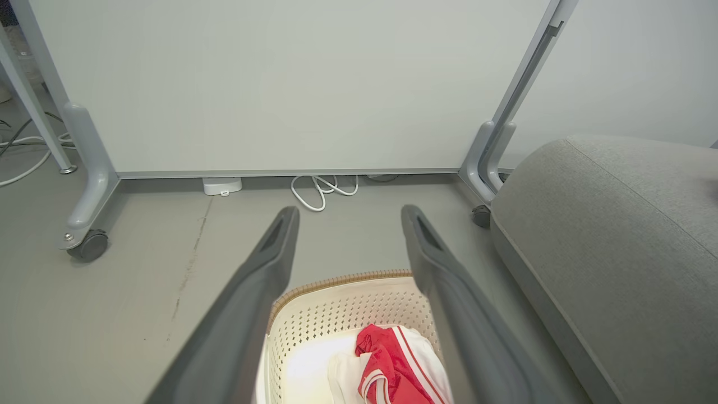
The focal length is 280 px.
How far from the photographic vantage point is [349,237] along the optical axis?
67.3cm

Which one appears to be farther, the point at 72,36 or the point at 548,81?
the point at 548,81

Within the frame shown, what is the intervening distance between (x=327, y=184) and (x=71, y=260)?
0.575 m

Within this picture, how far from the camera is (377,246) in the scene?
0.669m

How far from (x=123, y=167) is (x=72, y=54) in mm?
241

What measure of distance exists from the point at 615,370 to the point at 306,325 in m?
0.457

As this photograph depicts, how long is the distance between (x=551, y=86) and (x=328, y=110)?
0.607 m

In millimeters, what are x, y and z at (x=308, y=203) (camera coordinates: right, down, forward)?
(-138, 23, 735)

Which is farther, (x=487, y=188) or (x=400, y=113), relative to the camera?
(x=487, y=188)

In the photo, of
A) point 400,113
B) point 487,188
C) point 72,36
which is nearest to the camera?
point 72,36

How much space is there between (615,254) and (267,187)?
739mm

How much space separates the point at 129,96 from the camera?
507mm

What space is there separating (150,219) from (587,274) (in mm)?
862

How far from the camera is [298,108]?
0.604 m

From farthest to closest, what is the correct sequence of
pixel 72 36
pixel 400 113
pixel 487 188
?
pixel 487 188
pixel 400 113
pixel 72 36

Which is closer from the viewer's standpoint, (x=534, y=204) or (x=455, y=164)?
(x=534, y=204)

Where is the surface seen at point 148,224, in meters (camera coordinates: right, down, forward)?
(-0.475, 0.067, 0.599)

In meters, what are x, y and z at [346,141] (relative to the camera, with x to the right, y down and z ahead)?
(-0.033, -0.135, 0.690)

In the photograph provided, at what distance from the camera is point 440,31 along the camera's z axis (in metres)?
0.566

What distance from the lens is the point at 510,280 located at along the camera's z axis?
653mm

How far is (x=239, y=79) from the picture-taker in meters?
0.536

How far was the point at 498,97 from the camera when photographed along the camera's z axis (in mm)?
712

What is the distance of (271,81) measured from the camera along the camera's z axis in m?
0.553
